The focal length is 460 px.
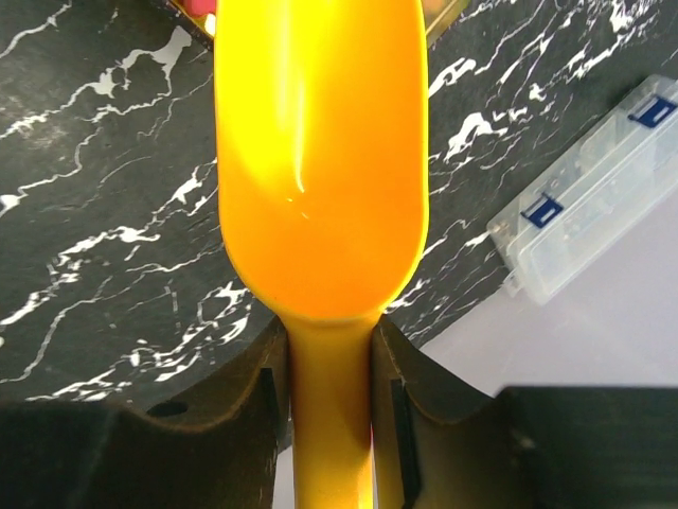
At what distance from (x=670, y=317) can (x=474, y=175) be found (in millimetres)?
289

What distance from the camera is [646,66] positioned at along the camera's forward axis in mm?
386

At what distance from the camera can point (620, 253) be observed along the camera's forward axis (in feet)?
1.720

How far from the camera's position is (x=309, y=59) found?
13.9cm

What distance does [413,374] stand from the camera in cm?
8.8

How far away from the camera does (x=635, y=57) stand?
37.2cm

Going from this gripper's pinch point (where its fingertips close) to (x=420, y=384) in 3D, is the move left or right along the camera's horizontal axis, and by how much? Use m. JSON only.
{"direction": "right", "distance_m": 0.017}

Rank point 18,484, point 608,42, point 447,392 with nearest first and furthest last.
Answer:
point 18,484 → point 447,392 → point 608,42

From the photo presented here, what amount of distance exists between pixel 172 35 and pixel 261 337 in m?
0.152

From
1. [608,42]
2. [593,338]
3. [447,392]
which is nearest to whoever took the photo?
[447,392]

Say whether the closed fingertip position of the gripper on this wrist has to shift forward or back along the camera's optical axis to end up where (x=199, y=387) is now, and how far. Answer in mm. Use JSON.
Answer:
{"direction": "back", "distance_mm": 66}

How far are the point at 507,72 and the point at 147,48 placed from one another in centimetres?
23.1

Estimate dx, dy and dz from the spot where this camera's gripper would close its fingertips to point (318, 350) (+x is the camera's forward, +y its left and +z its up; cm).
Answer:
(-2.6, 0.3, -0.5)

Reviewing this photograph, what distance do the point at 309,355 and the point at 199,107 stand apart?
0.152m

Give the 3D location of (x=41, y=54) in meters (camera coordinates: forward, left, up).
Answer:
(0.179, 0.117, 0.079)

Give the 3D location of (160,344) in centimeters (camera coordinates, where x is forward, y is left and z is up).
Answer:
(30.9, 12.1, -6.1)

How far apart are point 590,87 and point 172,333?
369 mm

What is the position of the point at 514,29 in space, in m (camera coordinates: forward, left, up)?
(0.291, -0.111, 0.142)

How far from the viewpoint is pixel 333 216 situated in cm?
14.4

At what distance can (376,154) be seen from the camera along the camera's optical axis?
0.465 feet

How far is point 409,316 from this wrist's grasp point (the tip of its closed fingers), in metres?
0.314

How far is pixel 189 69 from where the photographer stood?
21.0 centimetres

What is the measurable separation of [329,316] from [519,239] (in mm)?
307

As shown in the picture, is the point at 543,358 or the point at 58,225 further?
the point at 543,358

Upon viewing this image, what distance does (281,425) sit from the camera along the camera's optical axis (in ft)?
0.330

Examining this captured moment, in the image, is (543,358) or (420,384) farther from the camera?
(543,358)

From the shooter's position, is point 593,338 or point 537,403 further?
point 593,338
